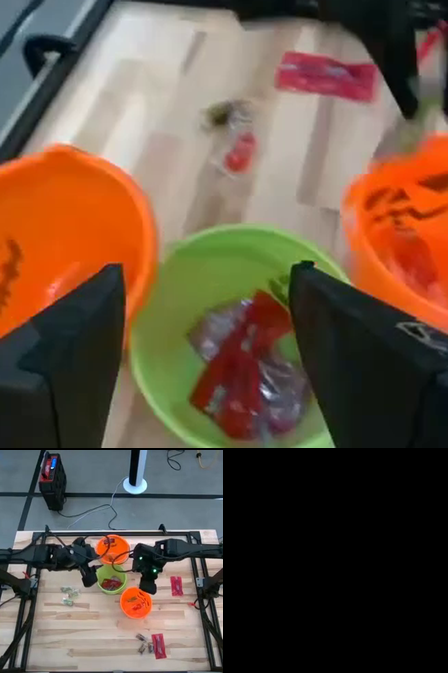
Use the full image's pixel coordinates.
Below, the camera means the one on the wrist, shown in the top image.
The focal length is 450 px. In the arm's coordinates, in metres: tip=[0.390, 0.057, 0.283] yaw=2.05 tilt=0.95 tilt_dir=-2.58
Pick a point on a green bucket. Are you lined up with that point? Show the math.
Green bucket: at (192, 284)
Going straight down, the gripper lands at: (226, 429)
Error right in the image: about -0.019 m
Error up in the image: about 0.099 m
Image right, in the arm's axes = (cos(yaw), sin(yaw)) = (cos(2.05), sin(2.05)) = (-0.461, 0.887)
Image up, in the arm's axes = (-sin(yaw), cos(yaw)) = (-0.887, -0.461)
Move = error right * image right + error up * image up = -0.019 * (-0.461, 0.887) + 0.099 * (-0.887, -0.461) = (-0.079, -0.062) m
Target = tip + move = (0.390, 0.057) + (-0.079, -0.062) = (0.311, -0.005) m
Distance to move = sqrt((-0.079)^2 + (-0.062)^2) = 0.100 m
Lined up (within 0.02 m)? 0.100 >= 0.02, so no
